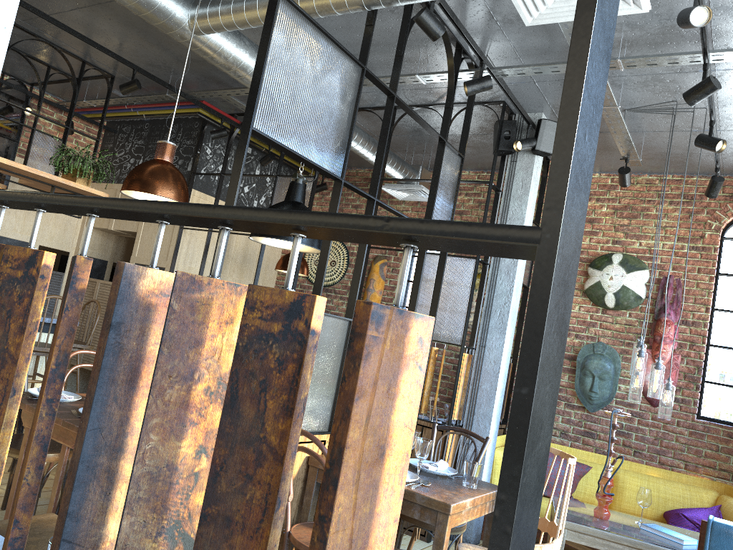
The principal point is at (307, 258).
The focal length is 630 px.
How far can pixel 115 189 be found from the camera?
24.1 feet

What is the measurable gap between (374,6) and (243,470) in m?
3.01

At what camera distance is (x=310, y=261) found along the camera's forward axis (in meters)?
7.71

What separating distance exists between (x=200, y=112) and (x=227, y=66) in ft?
7.27

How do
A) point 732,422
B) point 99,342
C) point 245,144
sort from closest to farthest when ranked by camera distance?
point 99,342 < point 245,144 < point 732,422

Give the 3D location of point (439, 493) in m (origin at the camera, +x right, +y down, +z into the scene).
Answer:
(0.60, 1.06, 2.84)

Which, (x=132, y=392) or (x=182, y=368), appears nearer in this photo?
(x=182, y=368)

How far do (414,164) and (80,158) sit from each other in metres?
3.49

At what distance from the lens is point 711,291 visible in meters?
5.38

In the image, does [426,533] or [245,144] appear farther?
[426,533]

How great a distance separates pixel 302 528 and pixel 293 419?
2677 millimetres

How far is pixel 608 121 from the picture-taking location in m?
4.50

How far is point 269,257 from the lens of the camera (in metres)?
7.87

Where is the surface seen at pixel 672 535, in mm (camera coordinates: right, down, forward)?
(2230, 1682, 3837)

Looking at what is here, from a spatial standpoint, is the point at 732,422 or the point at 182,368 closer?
the point at 182,368

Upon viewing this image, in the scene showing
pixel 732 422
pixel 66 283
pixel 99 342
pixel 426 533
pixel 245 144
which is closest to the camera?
pixel 99 342

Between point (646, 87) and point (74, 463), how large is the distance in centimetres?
461

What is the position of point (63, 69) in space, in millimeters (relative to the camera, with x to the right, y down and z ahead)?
(-2377, -1848, 6151)

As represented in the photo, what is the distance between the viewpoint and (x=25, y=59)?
6.10 metres

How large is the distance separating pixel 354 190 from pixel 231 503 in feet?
9.58

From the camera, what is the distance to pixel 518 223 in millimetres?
4855

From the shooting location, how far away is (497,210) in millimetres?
4970

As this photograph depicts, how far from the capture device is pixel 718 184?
4.79 meters
